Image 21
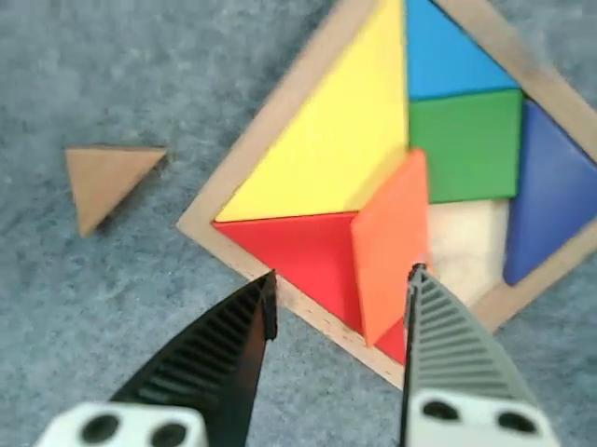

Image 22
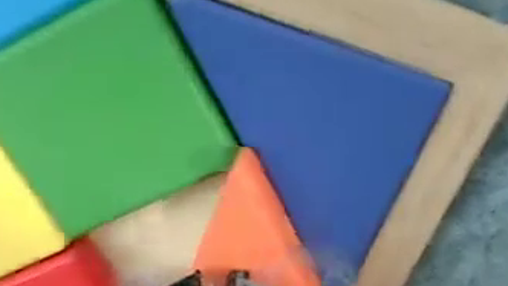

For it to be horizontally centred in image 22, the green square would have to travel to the right.
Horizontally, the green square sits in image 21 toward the right.
